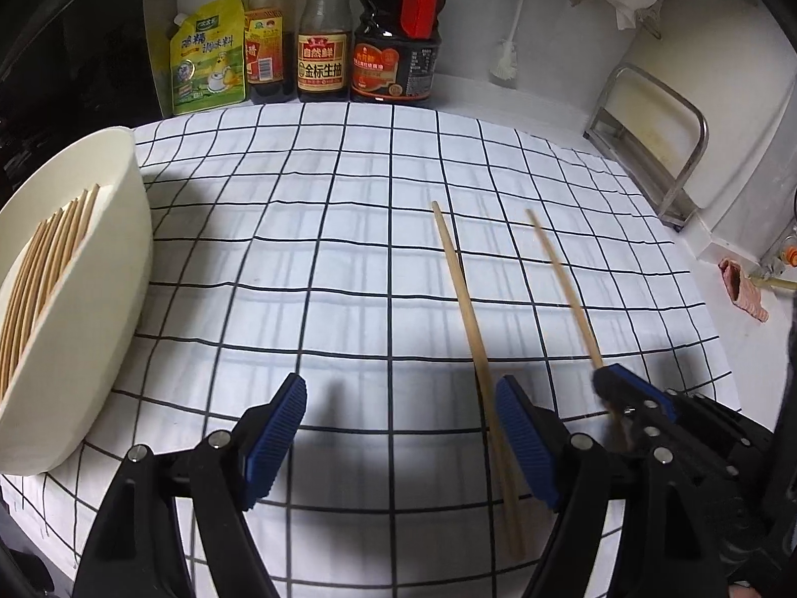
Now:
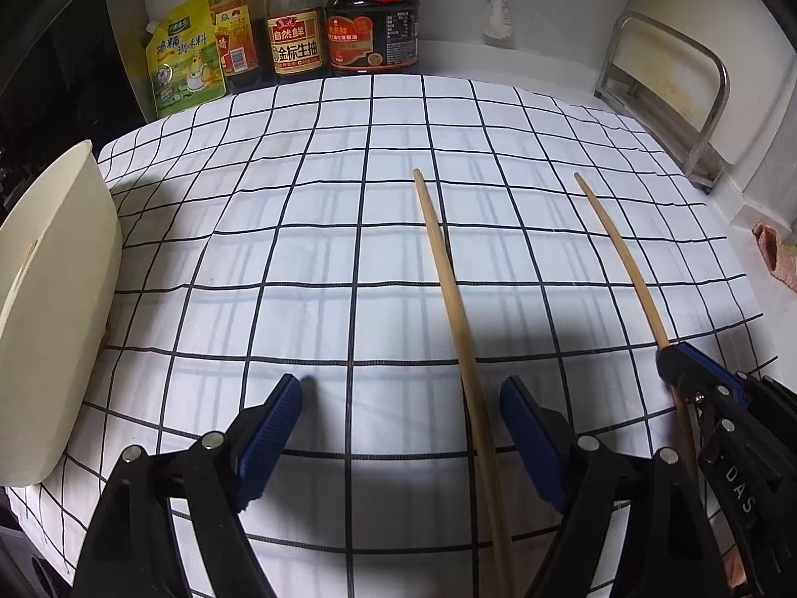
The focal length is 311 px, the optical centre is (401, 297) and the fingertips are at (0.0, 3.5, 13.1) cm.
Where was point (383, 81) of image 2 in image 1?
[402, 113]
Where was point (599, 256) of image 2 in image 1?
[578, 284]
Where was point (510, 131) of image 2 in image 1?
[510, 172]
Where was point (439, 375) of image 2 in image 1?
[458, 369]
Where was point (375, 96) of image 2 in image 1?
[396, 127]
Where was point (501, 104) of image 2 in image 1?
[504, 145]
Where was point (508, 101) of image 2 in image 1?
[510, 143]
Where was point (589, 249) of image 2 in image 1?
[571, 278]
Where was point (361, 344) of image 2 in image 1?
[397, 344]
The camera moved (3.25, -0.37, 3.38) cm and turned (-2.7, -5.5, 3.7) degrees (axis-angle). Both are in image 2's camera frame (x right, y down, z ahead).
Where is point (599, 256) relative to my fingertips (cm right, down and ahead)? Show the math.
In image 1: (578, 284)
Lens distortion: too large to triangulate
Depth: about 16.1 cm
Right of the camera: about 12.1 cm
Down from the camera: about -2.5 cm
Offset = (right, down, depth) - fingertips = (12.1, -2.5, 16.1) - (0.0, 3.5, 13.1) = (12.1, -6.0, 3.0) cm
Between the fingers? no
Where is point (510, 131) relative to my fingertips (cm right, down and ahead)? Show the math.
In image 1: (510, 172)
Lens distortion: too large to triangulate
Depth: about 22.4 cm
Right of the camera: about 9.2 cm
Down from the camera: about -14.0 cm
Offset = (right, down, depth) - fingertips = (9.2, -14.0, 22.4) - (0.0, 3.5, 13.1) = (9.2, -17.5, 9.3) cm
Between the fingers? no
